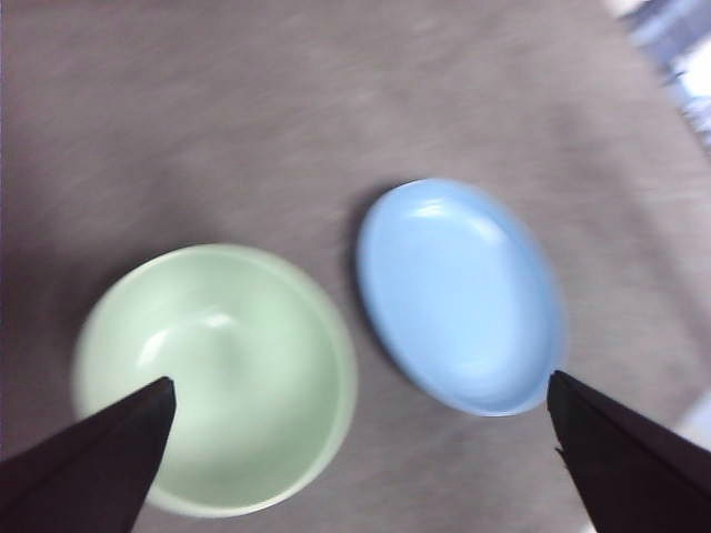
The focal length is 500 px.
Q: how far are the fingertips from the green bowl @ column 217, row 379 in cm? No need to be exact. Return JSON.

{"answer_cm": 21}

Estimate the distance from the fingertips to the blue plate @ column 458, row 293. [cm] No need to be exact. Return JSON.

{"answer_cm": 31}

